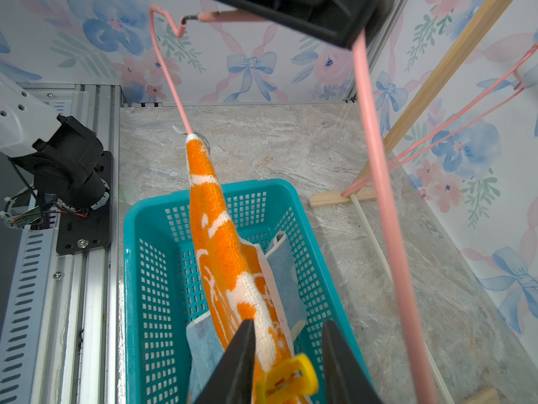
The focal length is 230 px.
1. Find how much the yellow clothespin at (271, 392) is above or below the end effector axis, per the wrist camera. Use a full sentence.
Viewed through the wrist-mounted camera, the yellow clothespin at (271, 392) is displaced vertically from the gripper's boresight by 0.006 metres down.
2. How far do the fingertips need to slide left or right to match up with the yellow clothespin at (271, 392)? Use a full sentence.
To line the gripper up with the yellow clothespin at (271, 392), it needs to move 0.009 metres left.
3. How far left/right must the TCP travel to sit in line with the teal basket at (166, 300)? Use a full sentence.
Laterally, the teal basket at (166, 300) lies away from the gripper tips by 0.199 metres left.
